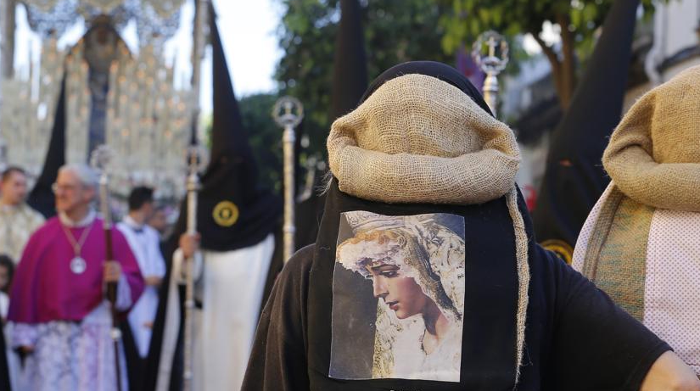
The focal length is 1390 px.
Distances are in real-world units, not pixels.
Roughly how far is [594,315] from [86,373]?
7252 mm

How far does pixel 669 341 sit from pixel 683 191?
1.11 feet

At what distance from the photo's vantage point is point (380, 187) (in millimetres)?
2809

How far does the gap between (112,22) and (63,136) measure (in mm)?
20392

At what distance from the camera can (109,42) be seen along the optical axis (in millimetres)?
32083

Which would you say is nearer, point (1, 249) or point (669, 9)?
point (1, 249)

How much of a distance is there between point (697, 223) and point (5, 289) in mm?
8824

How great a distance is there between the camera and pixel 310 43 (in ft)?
86.7

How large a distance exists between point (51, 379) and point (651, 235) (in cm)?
712

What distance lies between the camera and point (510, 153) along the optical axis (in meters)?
2.88

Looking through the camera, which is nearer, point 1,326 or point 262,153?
point 1,326

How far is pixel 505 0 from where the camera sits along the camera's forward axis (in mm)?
14218

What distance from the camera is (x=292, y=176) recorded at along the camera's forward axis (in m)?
8.43

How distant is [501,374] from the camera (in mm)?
2778

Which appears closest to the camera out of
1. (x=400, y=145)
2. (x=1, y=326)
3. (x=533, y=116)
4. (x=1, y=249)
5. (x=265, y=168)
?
(x=400, y=145)

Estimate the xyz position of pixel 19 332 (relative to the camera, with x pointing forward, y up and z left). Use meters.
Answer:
(9.69, -0.94, 2.28)

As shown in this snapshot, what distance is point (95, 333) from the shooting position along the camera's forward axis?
9.86 m

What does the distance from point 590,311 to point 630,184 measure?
14.9 inches

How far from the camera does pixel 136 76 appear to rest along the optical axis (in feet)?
100

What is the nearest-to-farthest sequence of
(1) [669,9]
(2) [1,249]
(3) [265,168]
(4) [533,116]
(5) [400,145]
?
(5) [400,145]
(2) [1,249]
(1) [669,9]
(4) [533,116]
(3) [265,168]

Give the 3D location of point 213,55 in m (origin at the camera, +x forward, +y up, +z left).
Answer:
(8.79, 0.88, 0.86)

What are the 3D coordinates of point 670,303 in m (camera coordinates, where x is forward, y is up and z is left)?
(3.10, -0.24, -0.72)

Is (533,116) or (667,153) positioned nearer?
(667,153)
